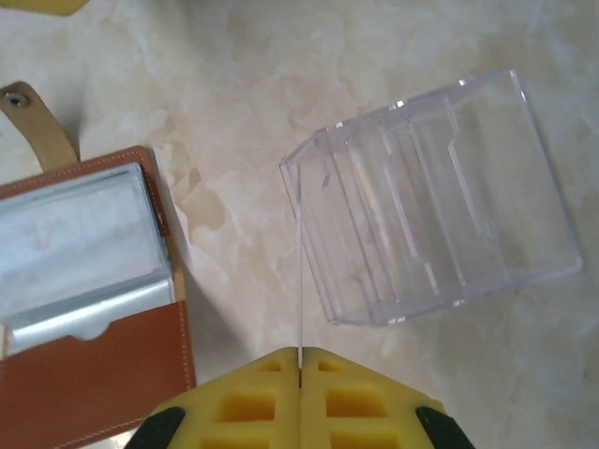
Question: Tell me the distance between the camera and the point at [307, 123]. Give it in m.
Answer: 0.232 metres

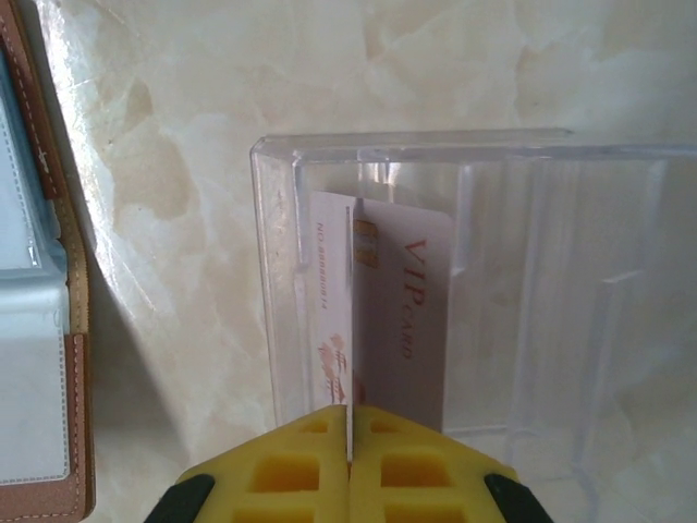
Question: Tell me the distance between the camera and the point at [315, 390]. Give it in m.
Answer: 0.150 metres

